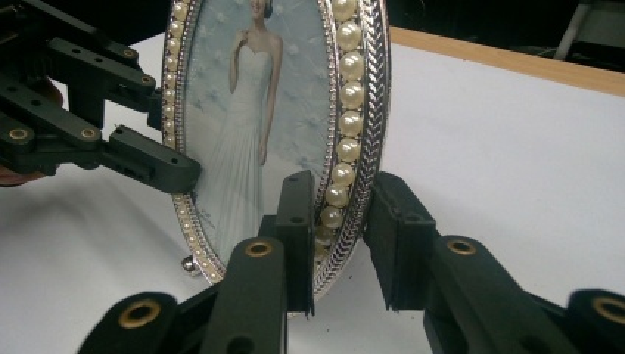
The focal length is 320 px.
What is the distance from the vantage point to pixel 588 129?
0.855 ft

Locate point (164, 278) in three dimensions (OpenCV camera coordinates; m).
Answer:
(-0.086, 0.059, 0.187)

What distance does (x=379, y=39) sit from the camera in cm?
7.9

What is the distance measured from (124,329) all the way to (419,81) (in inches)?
13.17

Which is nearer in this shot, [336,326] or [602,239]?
[336,326]

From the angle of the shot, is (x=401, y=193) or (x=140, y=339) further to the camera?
(x=401, y=193)

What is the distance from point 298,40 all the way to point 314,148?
32 millimetres

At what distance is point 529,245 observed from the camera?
7.40 inches

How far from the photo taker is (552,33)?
1.374 metres

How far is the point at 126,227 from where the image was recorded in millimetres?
216

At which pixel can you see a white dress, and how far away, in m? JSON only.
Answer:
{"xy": [245, 140], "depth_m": 0.128}

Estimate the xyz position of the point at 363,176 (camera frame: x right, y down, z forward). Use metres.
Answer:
(0.014, 0.000, 0.086)

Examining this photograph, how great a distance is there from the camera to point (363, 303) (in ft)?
0.555

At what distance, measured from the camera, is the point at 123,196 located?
9.30 inches

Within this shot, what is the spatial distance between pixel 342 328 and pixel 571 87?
0.319 meters

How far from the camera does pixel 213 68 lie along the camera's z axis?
13.6 cm

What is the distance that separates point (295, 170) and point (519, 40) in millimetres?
1787

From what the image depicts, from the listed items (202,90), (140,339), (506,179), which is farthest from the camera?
(506,179)
